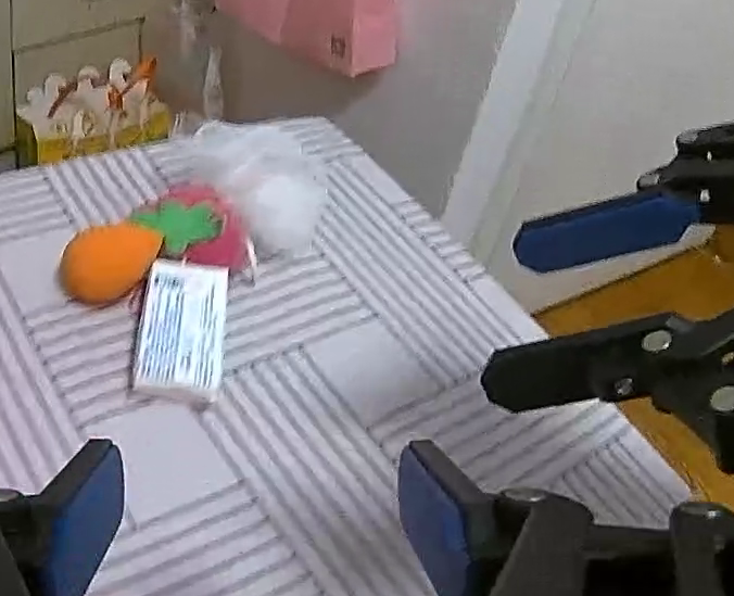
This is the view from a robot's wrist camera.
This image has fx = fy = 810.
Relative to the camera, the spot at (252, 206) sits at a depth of 45.0 cm.
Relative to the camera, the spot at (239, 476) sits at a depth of 36.3 cm.
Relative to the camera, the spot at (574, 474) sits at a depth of 41.3 cm.
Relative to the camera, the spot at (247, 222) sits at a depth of 45.3 cm.
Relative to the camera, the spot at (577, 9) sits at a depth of 95.6 cm.
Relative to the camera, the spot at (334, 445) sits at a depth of 39.0 cm.
